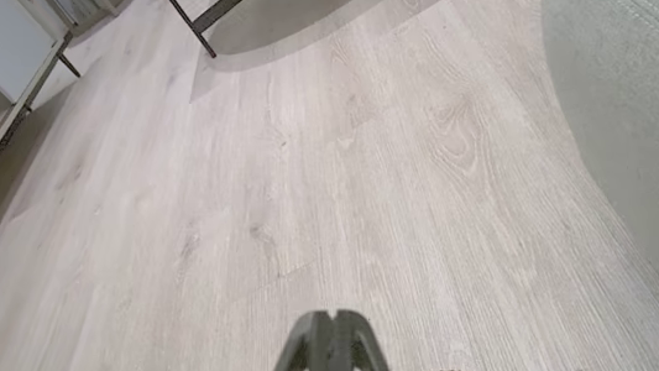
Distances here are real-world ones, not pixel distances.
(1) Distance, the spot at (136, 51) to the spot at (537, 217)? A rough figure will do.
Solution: 2195 mm.
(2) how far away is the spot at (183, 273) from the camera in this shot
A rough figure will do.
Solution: 1121 mm.
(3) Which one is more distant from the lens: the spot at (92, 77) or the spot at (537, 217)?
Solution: The spot at (92, 77).
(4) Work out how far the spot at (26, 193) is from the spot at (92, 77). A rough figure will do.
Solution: 822 mm.
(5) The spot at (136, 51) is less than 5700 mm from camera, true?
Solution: Yes.
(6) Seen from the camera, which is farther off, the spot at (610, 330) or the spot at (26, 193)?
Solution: The spot at (26, 193).
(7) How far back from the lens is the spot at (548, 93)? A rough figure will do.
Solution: 916 mm.
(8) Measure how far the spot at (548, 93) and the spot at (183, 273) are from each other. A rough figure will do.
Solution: 696 mm.
